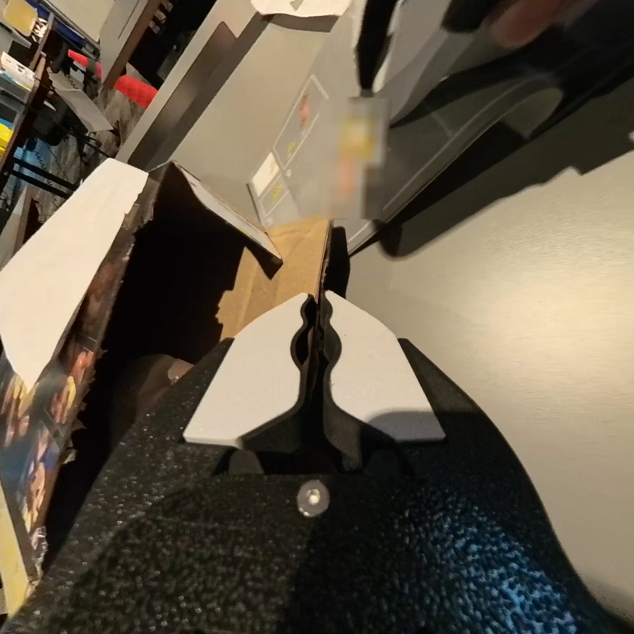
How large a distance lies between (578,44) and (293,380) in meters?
0.18

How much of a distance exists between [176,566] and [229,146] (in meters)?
0.33

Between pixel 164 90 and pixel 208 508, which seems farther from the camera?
pixel 164 90

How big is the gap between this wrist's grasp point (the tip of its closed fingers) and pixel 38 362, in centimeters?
16.5

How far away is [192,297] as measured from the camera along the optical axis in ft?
0.76

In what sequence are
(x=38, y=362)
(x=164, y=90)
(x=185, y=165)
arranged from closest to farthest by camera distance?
(x=38, y=362), (x=185, y=165), (x=164, y=90)

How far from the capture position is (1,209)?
204.4cm

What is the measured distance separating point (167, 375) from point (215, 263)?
97 millimetres

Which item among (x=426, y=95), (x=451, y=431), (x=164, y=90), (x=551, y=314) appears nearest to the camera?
(x=451, y=431)

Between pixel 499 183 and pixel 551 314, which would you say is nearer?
pixel 551 314

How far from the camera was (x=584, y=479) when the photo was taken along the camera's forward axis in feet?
0.31

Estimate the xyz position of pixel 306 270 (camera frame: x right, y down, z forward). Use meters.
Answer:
(-0.006, -0.028, 0.158)

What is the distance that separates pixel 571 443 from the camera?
0.10 m

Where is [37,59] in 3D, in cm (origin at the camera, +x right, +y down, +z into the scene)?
(-350.6, -322.0, 333.2)

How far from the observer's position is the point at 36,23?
3475 millimetres

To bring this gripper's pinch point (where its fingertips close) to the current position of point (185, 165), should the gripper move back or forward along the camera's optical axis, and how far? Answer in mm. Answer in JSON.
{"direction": "forward", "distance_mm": 181}

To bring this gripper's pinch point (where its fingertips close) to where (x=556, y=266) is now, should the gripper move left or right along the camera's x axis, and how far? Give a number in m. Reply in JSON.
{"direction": "right", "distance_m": 0.101}

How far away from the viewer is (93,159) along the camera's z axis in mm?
3796

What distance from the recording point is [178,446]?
61 millimetres

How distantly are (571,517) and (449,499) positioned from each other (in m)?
0.09

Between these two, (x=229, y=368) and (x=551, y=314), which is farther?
(x=551, y=314)

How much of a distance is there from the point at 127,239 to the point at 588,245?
0.711ft

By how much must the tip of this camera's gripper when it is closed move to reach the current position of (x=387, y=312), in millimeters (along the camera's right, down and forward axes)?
(40, 9, 4)

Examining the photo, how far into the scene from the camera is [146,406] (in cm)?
20.3

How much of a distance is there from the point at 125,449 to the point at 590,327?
156mm

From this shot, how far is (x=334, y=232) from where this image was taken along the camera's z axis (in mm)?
173

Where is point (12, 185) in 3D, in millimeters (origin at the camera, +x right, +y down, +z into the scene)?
(-4167, -1798, 3643)
